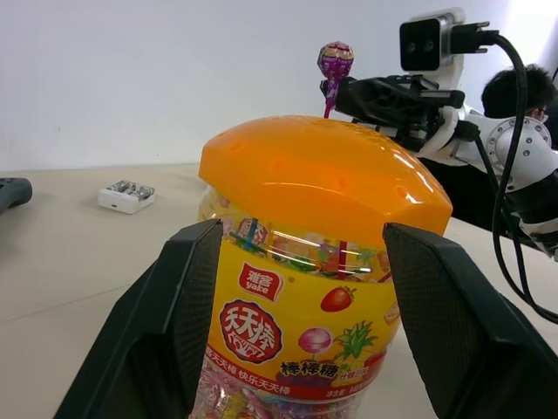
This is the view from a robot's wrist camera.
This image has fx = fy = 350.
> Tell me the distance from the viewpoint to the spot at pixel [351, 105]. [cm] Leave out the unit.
25.0
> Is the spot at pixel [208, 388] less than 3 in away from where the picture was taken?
No
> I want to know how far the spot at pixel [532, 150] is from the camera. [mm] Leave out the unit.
302
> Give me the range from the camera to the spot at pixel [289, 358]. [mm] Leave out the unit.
149
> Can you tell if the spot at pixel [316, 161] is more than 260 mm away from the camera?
No
